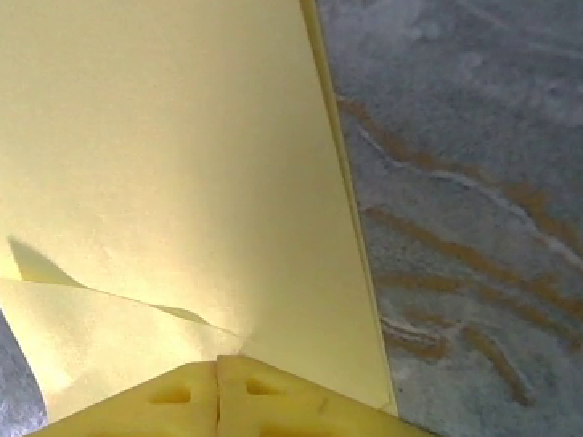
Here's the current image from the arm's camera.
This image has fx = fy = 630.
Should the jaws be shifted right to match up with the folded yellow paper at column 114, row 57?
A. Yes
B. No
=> B. No
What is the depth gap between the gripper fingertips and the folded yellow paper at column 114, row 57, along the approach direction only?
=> 0.017 meters.
